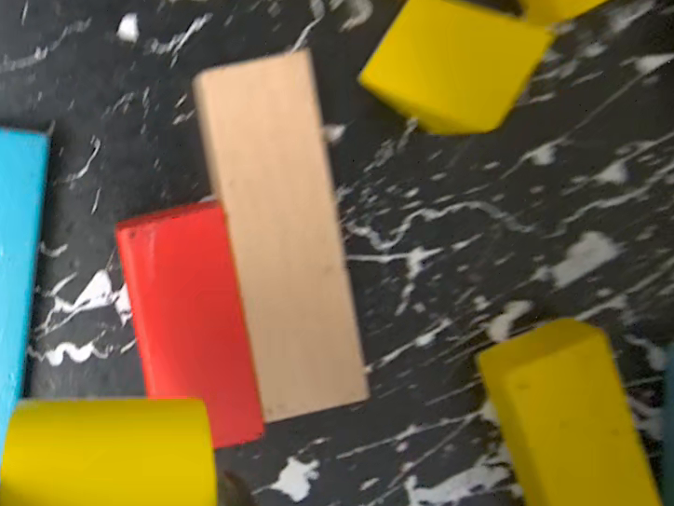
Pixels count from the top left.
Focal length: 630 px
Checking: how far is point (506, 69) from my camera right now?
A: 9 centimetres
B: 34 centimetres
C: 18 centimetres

C

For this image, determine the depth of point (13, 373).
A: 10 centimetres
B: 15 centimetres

B

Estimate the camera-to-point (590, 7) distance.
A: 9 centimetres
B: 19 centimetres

B

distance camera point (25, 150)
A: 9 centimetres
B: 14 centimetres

B

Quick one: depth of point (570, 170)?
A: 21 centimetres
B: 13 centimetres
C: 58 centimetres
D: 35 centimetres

A

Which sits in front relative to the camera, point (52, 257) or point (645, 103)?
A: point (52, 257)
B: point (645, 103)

A

